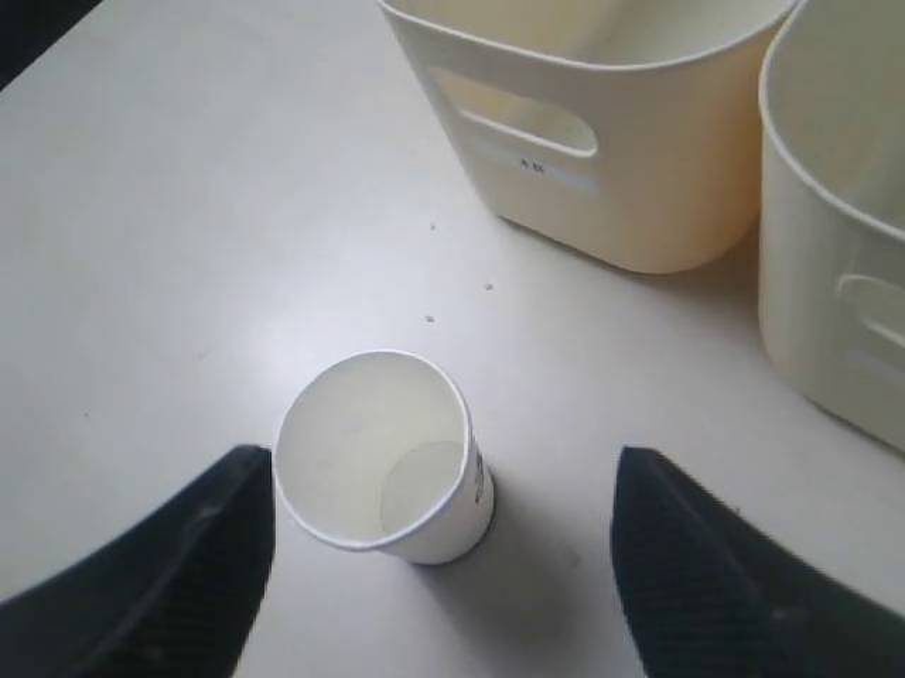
<question>The paper cup at (382, 469), left or right of the fingertips, and how much?
A: right 29 millimetres
B: left 29 millimetres</question>
<answer>B</answer>
<question>Tell me how much farther the gripper must advance to line up with the paper cup at (382, 469).
A: 178 millimetres
B: 271 millimetres</question>
<answer>A</answer>
